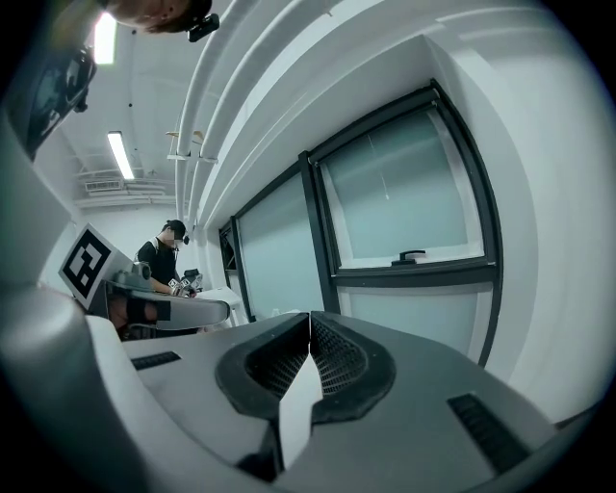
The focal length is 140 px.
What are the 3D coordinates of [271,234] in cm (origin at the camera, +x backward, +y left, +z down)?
(-147.6, 39.4, -9.0)

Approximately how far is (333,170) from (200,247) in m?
3.308

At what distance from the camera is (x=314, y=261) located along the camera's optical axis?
43.35 inches

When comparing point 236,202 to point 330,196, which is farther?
point 236,202

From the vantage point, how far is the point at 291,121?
645 mm

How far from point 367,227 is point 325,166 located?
0.490 m

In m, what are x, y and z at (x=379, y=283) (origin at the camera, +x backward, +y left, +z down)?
(-0.699, -0.361, 0.210)

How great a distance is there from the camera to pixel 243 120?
783 mm

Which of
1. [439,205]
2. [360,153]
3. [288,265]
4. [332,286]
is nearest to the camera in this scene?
[439,205]

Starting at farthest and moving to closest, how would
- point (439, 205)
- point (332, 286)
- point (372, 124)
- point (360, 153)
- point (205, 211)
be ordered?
point (205, 211), point (332, 286), point (360, 153), point (372, 124), point (439, 205)

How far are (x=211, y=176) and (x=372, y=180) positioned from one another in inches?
67.49

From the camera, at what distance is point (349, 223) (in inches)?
33.59

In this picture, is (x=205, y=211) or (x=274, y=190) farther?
(x=205, y=211)

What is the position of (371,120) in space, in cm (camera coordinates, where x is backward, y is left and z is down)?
(-59.7, -31.9, -64.0)

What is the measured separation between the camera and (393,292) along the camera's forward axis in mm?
706

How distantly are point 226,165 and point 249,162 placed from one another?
0.379 m

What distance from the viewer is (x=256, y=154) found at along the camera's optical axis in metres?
0.916

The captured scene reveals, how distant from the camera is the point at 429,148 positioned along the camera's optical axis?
0.489 m

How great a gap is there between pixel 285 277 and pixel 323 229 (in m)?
0.725

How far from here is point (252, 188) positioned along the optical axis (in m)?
1.354

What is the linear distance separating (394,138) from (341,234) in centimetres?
62.1

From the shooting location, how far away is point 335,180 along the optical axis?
2.876ft

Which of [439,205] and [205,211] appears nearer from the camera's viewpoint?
[439,205]
